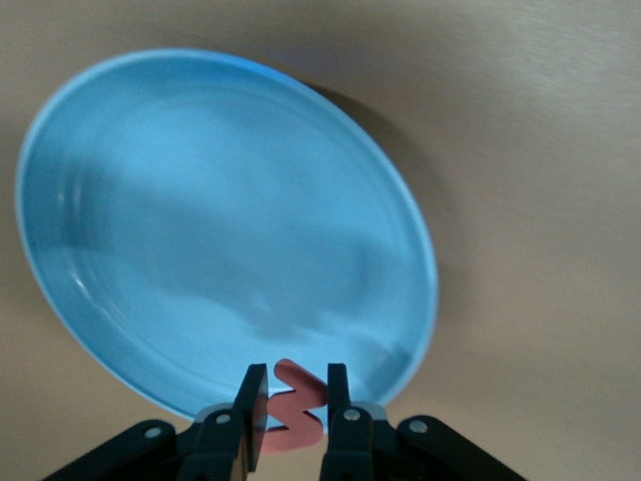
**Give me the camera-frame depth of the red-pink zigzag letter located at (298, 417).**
The red-pink zigzag letter located at (298, 417) sits about 15.4 cm away.

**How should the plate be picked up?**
Grip it by its rim.

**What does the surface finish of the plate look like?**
Smooth and slightly shiny.

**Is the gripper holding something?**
Yes, it has an object between its jaws.

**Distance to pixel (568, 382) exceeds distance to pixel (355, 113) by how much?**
Something like 3.2 cm.

